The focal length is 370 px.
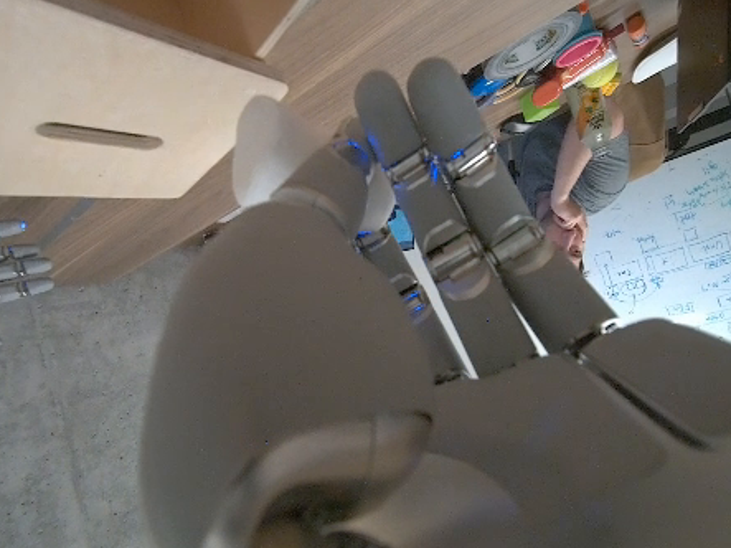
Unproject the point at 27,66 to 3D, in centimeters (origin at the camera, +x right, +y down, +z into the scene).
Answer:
(-13.1, -7.4, 13.9)

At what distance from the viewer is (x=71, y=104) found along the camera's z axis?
16.5 centimetres

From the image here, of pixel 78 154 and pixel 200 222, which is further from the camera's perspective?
pixel 200 222

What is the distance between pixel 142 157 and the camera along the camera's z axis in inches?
8.85

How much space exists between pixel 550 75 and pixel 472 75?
154 millimetres

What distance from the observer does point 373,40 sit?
1.250 feet

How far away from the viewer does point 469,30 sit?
1.382ft

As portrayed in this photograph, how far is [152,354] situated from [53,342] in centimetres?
22.0

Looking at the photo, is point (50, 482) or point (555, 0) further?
point (50, 482)

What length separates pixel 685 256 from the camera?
161.4cm

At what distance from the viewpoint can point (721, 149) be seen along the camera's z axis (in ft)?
5.050

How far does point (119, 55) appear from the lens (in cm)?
14.9

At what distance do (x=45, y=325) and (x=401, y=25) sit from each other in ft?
2.940

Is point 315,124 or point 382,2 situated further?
point 315,124

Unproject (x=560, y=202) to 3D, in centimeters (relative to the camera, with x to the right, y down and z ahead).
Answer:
(56.3, -18.9, 109.9)

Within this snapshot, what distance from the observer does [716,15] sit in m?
0.499

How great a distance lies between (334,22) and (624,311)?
1.878 meters

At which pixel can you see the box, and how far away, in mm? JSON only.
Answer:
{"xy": [68, 88], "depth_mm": 156}
